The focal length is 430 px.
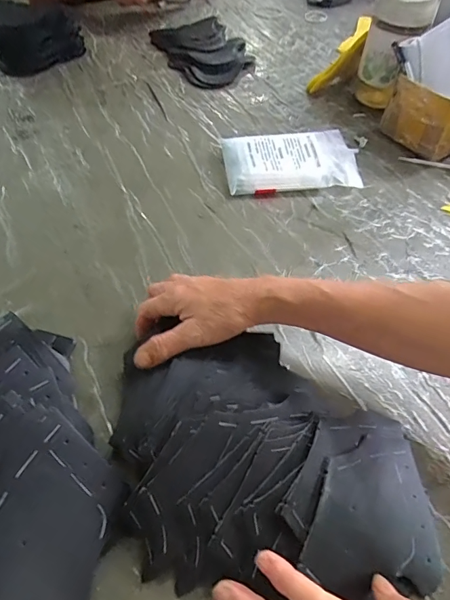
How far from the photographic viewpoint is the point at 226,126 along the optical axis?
62.7cm

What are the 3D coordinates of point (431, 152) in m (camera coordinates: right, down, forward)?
(0.284, -0.203, 0.589)

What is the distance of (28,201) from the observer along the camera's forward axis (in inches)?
20.78

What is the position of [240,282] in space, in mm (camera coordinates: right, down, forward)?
(13, -14, 359)

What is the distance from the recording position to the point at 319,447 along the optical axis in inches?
12.46

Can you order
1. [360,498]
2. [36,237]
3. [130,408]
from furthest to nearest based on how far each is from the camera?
[36,237]
[130,408]
[360,498]

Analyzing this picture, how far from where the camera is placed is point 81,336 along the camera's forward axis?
1.369ft

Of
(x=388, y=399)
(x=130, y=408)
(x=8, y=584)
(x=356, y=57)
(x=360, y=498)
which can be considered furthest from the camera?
(x=356, y=57)

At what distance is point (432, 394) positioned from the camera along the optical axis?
0.390 m

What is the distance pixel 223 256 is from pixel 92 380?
194 mm

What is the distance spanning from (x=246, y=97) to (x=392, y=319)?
49.9 centimetres

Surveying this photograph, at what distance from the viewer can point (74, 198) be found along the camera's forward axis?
53.2 cm

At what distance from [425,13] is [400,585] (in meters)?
0.650

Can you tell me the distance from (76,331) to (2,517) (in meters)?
0.179

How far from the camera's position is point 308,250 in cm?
49.6

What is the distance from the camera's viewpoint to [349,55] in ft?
2.153

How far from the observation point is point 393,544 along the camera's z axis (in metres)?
0.303

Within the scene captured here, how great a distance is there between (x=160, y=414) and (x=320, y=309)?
14.8 cm

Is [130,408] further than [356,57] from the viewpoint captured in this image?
No

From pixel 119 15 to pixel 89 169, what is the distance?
0.432 m

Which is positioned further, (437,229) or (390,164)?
(390,164)

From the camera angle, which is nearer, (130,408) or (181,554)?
(181,554)

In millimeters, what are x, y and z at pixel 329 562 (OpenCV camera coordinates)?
(70, 175, 285)
